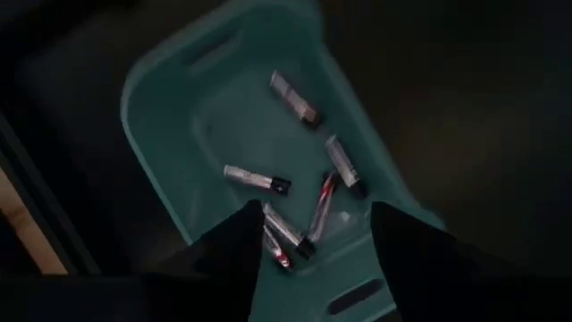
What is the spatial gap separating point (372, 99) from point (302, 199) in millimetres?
79

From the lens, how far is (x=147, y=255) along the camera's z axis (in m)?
0.195

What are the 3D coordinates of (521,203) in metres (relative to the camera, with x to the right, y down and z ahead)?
(0.151, 0.026, 0.185)

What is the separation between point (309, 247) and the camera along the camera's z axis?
0.178 meters

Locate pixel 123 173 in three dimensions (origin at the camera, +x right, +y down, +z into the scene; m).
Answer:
(-0.111, 0.007, 0.194)

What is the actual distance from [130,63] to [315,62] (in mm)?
126

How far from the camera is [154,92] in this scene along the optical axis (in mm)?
142

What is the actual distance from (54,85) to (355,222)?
219mm

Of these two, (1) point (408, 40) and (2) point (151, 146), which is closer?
(2) point (151, 146)

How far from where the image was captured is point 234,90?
0.181m

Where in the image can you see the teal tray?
(162,134)

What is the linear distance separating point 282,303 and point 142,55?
7.04 inches

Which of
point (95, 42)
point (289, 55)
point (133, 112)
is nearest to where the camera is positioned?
point (133, 112)

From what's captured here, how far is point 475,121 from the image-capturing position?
18.5 centimetres

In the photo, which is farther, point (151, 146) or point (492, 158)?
point (492, 158)

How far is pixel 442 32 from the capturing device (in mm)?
183

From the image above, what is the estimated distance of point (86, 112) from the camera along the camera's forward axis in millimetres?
194

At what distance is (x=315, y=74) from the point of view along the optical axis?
0.161m
